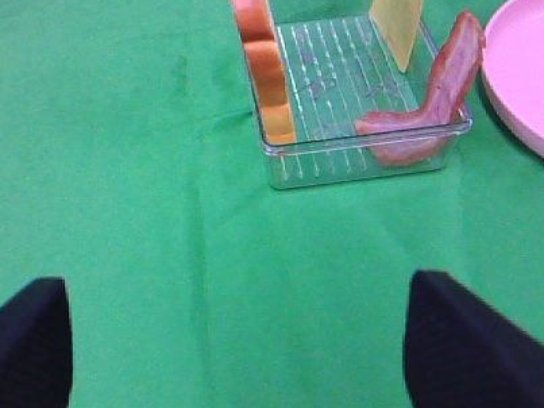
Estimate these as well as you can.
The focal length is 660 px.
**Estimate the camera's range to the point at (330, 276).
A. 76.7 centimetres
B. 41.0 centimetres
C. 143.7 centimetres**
B. 41.0 centimetres

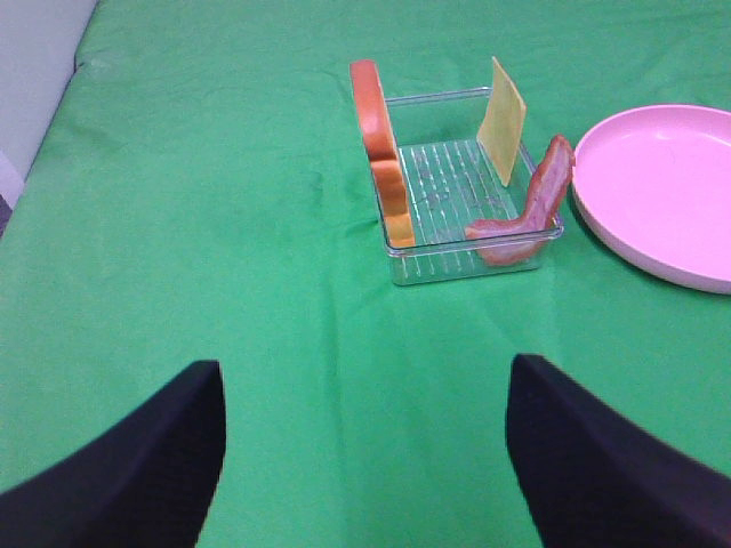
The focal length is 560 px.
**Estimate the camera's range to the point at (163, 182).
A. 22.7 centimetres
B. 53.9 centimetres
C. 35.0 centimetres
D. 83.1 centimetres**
B. 53.9 centimetres

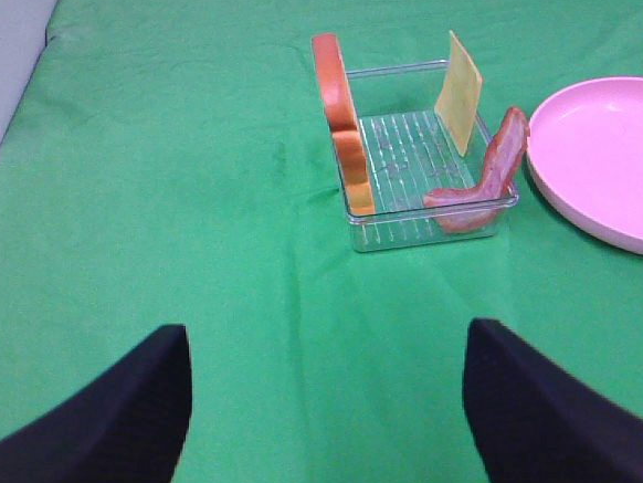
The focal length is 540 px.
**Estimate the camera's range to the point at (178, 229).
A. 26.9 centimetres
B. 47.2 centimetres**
B. 47.2 centimetres

